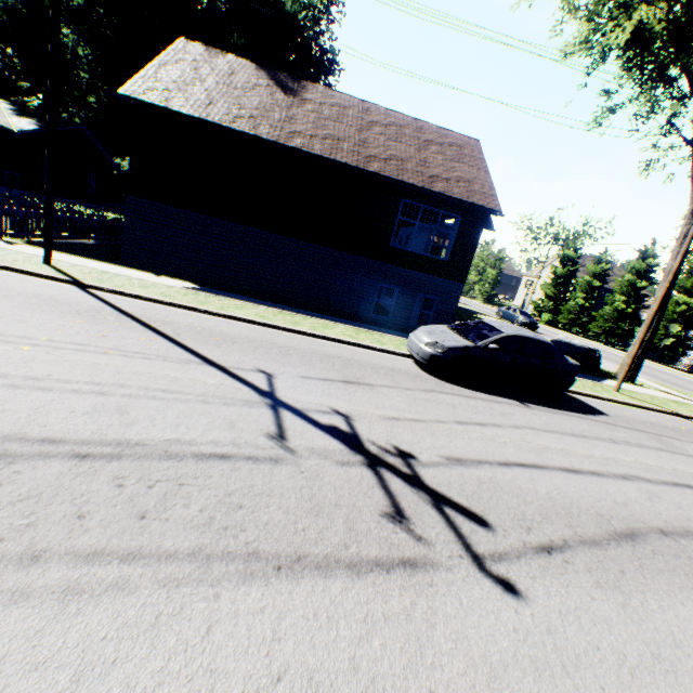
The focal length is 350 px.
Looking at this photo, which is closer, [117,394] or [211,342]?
[117,394]

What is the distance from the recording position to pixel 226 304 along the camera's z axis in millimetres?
10523

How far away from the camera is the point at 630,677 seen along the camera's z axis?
2.60 meters

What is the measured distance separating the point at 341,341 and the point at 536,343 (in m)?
5.41

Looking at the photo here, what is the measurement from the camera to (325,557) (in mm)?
2918

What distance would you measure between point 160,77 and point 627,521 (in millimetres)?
20132

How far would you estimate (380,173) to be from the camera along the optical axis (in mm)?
14703

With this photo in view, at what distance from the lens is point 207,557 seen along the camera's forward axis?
2627 millimetres

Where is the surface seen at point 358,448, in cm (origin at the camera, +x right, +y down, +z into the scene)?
(17, 139, 470)

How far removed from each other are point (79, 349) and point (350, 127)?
15.7 meters

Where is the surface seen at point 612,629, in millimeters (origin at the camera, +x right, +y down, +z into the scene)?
(2273, 2421, 2963)

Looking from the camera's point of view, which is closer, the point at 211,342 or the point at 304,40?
the point at 211,342

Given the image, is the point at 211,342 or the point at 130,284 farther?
the point at 130,284

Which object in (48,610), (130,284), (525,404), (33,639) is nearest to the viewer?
(33,639)

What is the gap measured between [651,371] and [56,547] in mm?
32096

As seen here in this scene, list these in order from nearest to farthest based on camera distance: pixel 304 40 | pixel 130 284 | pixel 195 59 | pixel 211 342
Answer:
pixel 211 342, pixel 130 284, pixel 195 59, pixel 304 40

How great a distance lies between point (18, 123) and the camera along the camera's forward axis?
72.0 feet

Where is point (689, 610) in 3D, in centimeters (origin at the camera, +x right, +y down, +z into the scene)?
(337, 259, 340)

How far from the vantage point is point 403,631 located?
2.49m

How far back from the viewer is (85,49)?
1232 inches

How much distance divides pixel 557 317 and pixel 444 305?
35898 millimetres

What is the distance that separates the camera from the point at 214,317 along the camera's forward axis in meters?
9.24

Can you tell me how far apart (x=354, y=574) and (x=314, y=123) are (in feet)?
57.5
